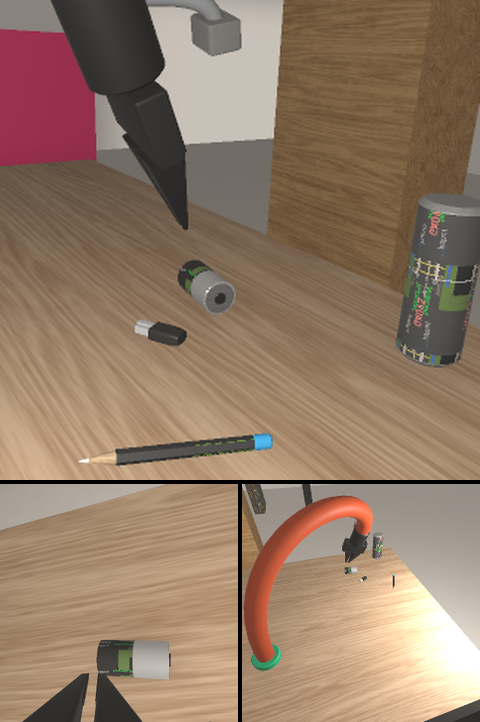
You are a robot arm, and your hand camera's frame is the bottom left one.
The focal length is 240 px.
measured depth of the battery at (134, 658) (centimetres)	19.7
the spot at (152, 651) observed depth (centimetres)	19.7
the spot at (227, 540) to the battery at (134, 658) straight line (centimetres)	15.1
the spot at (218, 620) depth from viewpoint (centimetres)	22.5
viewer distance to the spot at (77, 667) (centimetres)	23.7
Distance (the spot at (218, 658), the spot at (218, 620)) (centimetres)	3.5
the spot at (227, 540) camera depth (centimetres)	24.6
